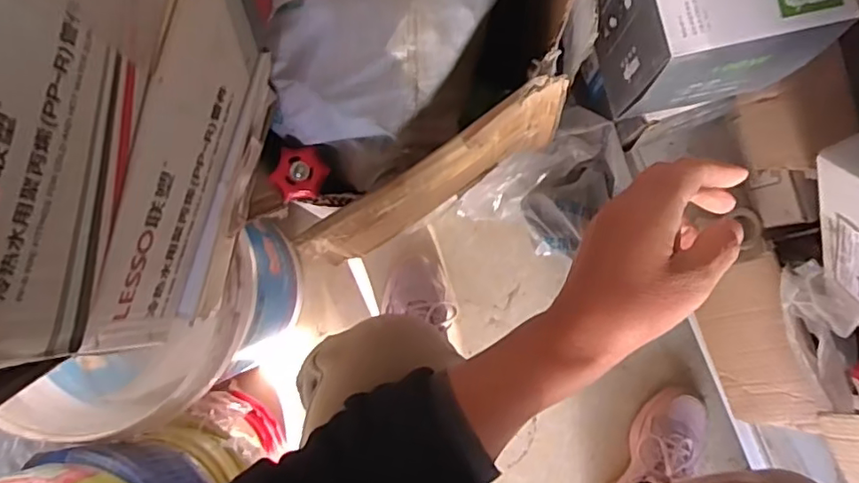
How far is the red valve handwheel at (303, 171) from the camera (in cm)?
58.3
